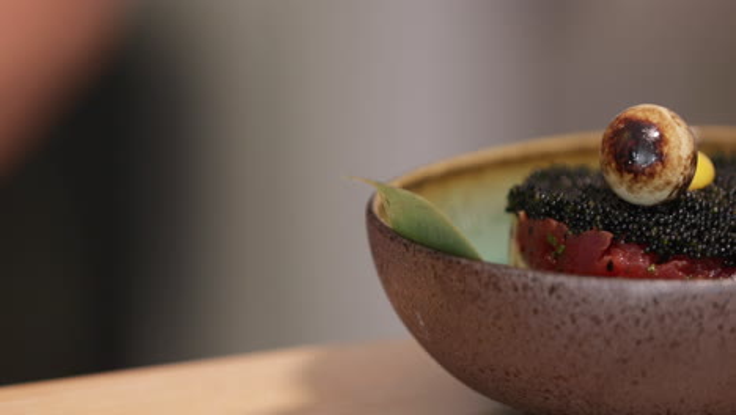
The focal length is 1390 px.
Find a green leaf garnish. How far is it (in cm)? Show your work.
Position in the image: (422, 220)
Edge pixels: (356, 178), (480, 258)
Apparent size = sqrt((480 - 356)**2 + (258 - 178)**2) = 148 px
True size ~ 4.2 cm
Depth = focal length * true size / apparent size = 1390 * 4.2 / 148 = 39.4 cm
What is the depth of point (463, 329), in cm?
38.2
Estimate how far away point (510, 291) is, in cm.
36.6
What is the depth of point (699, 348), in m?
0.358
